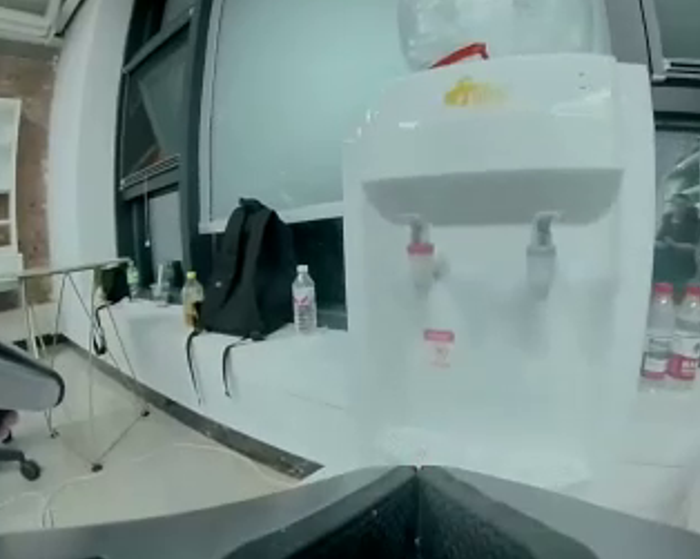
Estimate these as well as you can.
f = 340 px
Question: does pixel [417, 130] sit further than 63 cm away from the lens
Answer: No.

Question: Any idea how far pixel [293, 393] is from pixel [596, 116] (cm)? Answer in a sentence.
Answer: I'd say 86 cm.

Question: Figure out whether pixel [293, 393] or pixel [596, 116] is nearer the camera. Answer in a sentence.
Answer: Pixel [596, 116] sits closer.

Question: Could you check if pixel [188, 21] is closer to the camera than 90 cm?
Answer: No.

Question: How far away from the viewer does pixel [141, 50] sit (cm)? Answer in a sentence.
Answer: The camera is 181 cm from pixel [141, 50].

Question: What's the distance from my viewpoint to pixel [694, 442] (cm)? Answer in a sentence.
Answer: I'd estimate 36 cm.

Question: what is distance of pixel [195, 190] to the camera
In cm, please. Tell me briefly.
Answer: Estimated at 157 cm.

